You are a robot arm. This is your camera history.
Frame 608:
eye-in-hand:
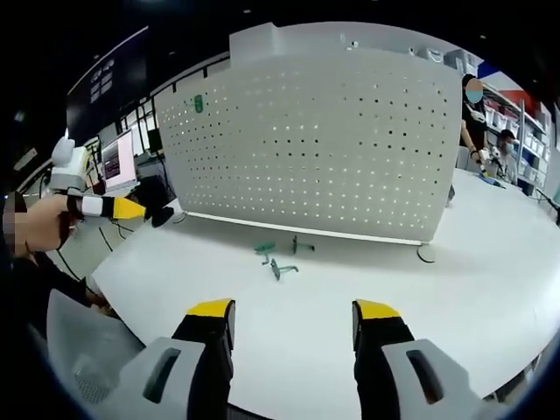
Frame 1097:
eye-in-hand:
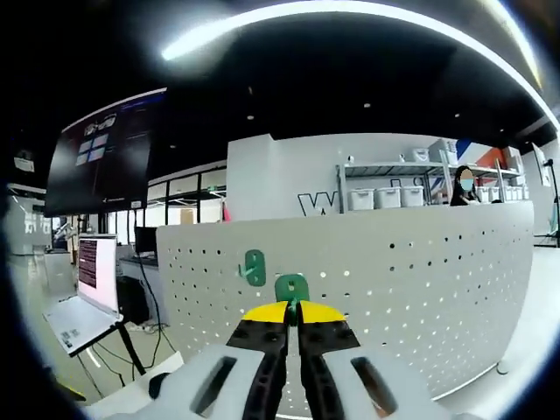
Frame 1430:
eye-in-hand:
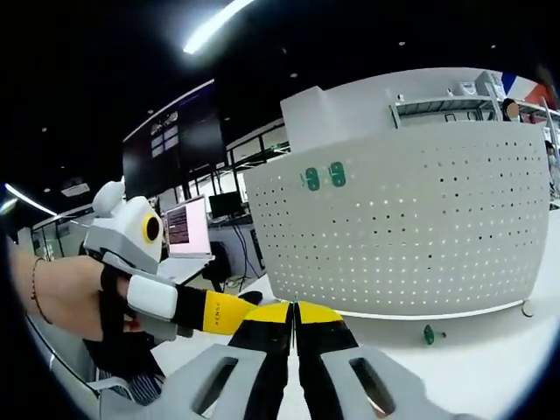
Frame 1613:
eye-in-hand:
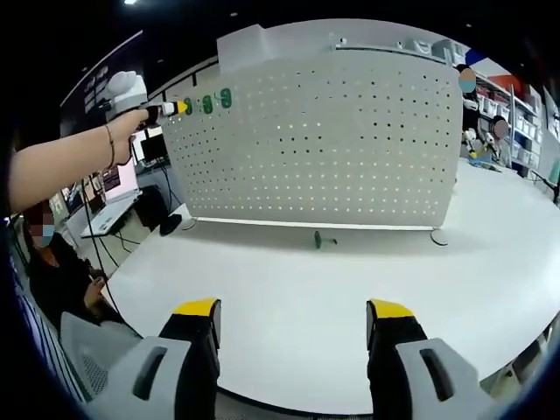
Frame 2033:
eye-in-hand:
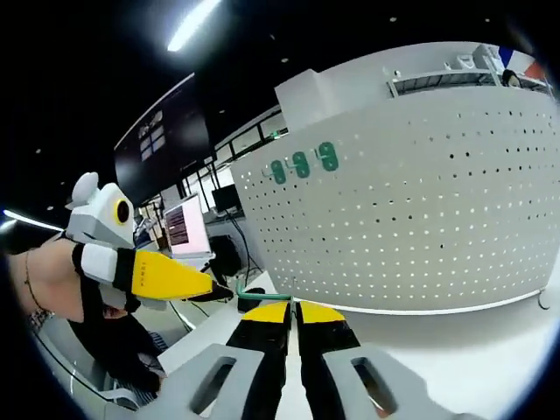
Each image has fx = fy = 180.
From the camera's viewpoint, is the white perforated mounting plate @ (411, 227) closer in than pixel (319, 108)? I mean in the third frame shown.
yep
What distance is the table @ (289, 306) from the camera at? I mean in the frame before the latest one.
10.5 inches
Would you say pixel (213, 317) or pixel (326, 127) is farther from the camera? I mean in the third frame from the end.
pixel (326, 127)
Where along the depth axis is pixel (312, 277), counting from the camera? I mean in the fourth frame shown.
12.2 inches
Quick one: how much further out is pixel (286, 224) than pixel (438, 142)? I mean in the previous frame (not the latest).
8.1 inches
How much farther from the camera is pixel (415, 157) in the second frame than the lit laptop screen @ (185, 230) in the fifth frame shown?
53.7 inches
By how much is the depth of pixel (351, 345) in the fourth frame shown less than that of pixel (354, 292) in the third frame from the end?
6.2 inches
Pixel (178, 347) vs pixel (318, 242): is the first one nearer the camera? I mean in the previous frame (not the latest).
yep
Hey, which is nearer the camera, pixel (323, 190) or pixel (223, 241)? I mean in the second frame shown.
pixel (223, 241)
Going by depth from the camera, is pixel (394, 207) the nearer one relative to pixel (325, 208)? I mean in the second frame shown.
yep
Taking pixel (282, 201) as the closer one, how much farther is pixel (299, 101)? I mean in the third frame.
90.5 inches
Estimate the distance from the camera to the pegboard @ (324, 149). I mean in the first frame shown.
12.2 inches
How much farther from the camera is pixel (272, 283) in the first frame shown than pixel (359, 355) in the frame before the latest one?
5.0 inches
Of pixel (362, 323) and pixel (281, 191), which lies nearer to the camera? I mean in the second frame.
pixel (362, 323)
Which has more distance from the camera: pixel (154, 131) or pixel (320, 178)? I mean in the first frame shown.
pixel (154, 131)
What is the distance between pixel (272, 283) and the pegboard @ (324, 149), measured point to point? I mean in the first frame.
10.0 inches
